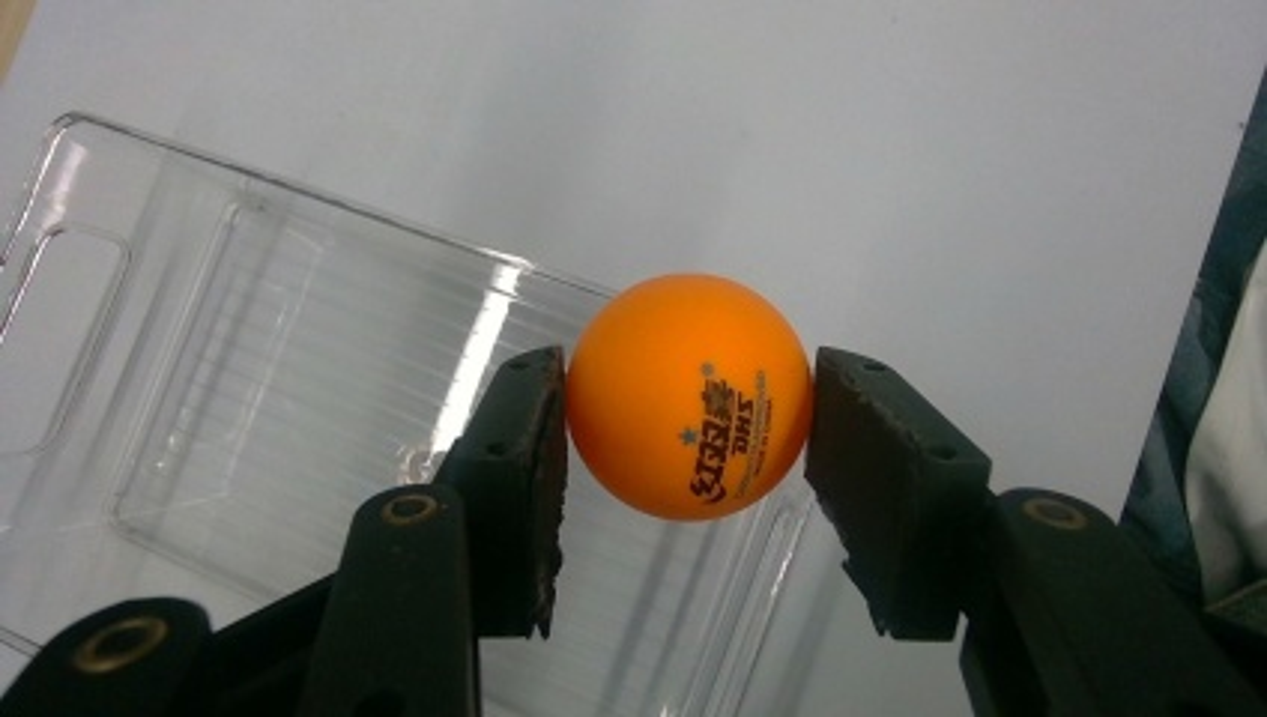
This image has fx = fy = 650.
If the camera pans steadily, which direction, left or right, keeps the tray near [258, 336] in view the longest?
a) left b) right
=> a)
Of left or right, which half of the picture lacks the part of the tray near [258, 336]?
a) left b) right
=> b)
